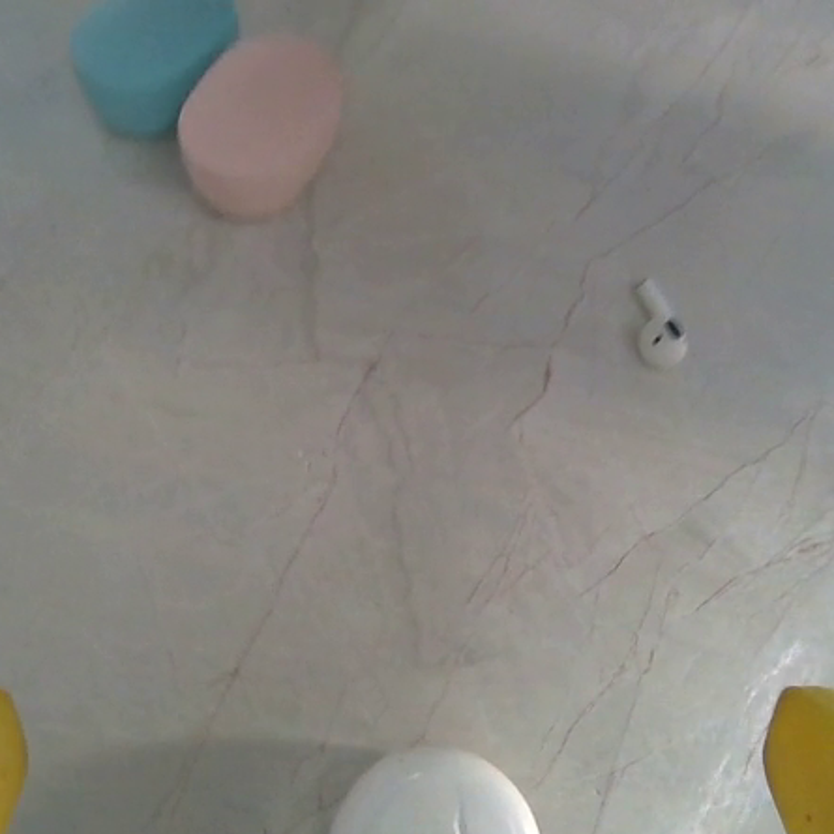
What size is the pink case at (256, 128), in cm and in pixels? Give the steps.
Actual span ~ 6.2 cm
Endpoints: (206, 199), (316, 45)
Span in pixels = sqrt((316 - 206)**2 + (199 - 45)**2) = 189 px
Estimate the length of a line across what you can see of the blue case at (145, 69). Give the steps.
Actual span ~ 4.0 cm
Endpoints: (75, 69), (207, 69)
Span in pixels = 207 - 75 = 132 px
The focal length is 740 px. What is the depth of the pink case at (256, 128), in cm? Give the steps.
Depth = focal length * actual span / span in pixels = 740 * 6.2 / 189 = 24.3 cm
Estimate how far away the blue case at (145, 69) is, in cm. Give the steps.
Depth = focal length * actual span / span in pixels = 740 * 4.0 / 132 = 22.4 cm
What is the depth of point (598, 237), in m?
0.25
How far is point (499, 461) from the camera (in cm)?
21.6
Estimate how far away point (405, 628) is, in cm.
19.7
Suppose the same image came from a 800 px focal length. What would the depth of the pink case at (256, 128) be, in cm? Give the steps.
Depth = focal length * actual span / span in pixels = 800 * 6.2 / 189 = 26.2 cm
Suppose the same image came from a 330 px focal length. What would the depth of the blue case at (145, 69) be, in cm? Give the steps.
Depth = focal length * actual span / span in pixels = 330 * 4.0 / 132 = 10.0 cm
